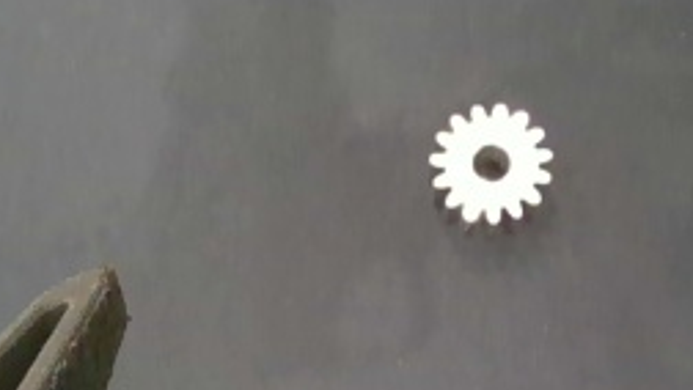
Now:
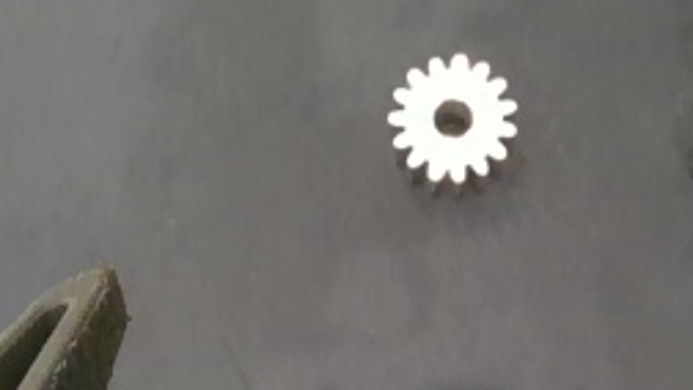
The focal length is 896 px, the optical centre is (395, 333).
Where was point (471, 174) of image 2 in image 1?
[506, 216]
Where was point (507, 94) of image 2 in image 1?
[544, 143]
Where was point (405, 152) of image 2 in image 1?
[444, 192]
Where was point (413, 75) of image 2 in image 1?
[456, 120]
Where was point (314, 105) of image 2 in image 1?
[356, 142]
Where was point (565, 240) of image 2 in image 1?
[589, 283]
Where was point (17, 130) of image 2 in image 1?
[71, 148]
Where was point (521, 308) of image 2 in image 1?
[543, 347]
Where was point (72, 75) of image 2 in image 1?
[127, 99]
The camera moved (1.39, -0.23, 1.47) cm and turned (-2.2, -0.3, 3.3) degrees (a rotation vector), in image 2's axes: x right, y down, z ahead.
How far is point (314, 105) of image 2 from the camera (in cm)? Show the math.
In image 1: (356, 142)
Lens distortion: small
With the camera's turn undone = (356, 142) rotated by (2.2, 0.3, -3.3) degrees = (348, 108)
Disparity in x = 348 - 314 = 34 px
Pixels from centre = 348 - 395 = -47 px
Depth = (focal length * move right - pixels from centre * move ahead) / disparity = (896 * 1.39 - (-47) * 1.47) / 34 = (1245.44 - (-69.09)) / 34 = 1314.53 / 34 = 38.7 cm
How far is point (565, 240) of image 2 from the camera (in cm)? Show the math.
In image 1: (589, 283)
Lens distortion: small
With the camera's turn undone = (589, 283) rotated by (2.2, 0.3, -3.3) degrees = (590, 237)
Disparity in x = 590 - 565 = 25 px
Pixels from centre = 590 - 395 = 195 px
Depth = (focal length * move right - pixels from centre * move ahead) / disparity = (896 * 1.39 - 195 * 1.47) / 25 = (1245.44 - 286.65) / 25 = 958.79 / 25 = 38.4 cm
